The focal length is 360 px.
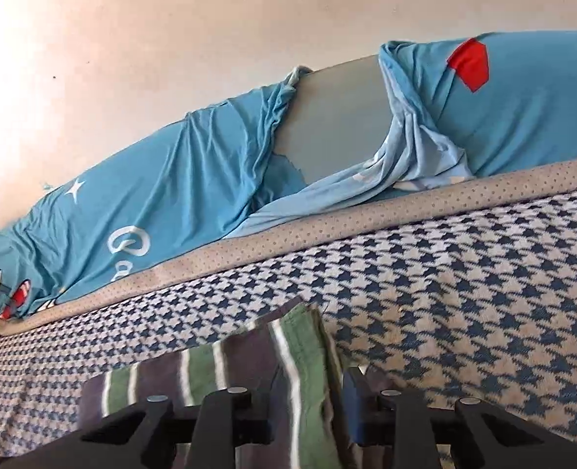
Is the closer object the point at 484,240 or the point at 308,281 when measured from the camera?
the point at 484,240

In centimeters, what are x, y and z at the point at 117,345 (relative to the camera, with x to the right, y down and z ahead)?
(-19.3, 11.7, 36.2)

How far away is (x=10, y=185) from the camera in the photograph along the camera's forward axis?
548mm

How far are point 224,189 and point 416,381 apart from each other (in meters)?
0.292

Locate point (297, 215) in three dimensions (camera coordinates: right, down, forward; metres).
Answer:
(0.009, -0.020, 0.381)

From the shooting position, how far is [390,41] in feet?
1.151

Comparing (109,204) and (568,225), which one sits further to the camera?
(109,204)

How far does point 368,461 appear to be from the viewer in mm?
163

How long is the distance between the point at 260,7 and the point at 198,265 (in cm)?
32.4

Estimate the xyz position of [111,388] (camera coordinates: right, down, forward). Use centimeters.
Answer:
(-14.8, 12.0, 25.4)

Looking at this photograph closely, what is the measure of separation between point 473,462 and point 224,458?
0.051m

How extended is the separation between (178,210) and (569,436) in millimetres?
434

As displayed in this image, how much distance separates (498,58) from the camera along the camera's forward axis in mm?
306

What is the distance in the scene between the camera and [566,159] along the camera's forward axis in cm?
30.7

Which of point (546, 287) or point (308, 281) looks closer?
point (546, 287)

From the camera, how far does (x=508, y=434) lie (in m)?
0.063

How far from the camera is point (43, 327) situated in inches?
19.51

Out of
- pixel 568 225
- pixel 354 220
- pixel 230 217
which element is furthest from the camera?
pixel 230 217

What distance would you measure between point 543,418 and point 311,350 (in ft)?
0.492

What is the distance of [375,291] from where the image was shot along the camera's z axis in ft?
0.922

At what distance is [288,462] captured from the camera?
17.5cm

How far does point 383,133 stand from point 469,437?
1.081ft

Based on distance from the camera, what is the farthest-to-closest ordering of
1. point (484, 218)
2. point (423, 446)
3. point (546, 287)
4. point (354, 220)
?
point (354, 220) → point (484, 218) → point (546, 287) → point (423, 446)
